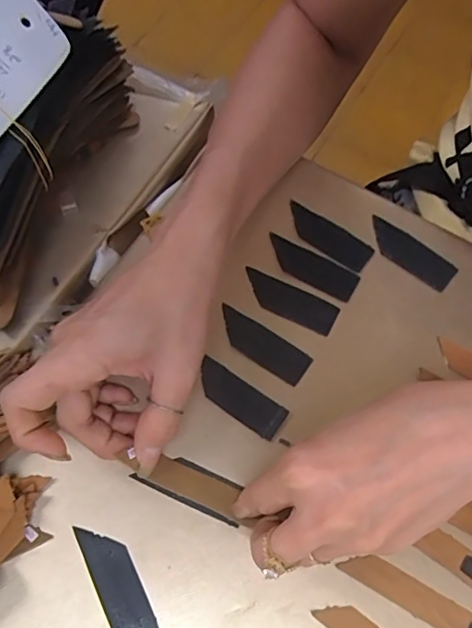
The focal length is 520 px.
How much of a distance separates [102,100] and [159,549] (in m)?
0.29

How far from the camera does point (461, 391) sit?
0.737 feet

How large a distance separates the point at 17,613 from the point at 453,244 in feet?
1.15

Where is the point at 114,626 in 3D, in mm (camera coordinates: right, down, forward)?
(-63, 164, 245)

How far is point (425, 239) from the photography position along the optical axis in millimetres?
370

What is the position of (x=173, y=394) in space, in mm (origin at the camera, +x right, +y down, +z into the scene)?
(-32, 43, 260)

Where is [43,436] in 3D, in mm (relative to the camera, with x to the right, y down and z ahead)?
(-92, 60, 235)

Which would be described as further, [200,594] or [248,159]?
[248,159]

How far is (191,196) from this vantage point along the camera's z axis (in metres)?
0.29

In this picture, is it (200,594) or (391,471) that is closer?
(391,471)

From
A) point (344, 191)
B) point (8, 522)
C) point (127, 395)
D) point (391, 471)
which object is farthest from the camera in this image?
point (344, 191)

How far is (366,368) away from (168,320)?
137 mm

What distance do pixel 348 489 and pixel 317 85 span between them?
0.860 ft

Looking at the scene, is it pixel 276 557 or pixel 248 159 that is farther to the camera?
pixel 248 159

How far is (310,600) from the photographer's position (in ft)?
0.85

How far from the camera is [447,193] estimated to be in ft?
1.36

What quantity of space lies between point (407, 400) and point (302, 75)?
0.713ft

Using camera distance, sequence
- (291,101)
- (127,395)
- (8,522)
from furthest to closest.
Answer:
(291,101), (127,395), (8,522)

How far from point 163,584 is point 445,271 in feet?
0.86

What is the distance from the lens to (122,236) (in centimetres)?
36.2

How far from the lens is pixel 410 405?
22.4 cm

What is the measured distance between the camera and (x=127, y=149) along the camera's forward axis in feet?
1.27

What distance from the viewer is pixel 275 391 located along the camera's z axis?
0.31 m
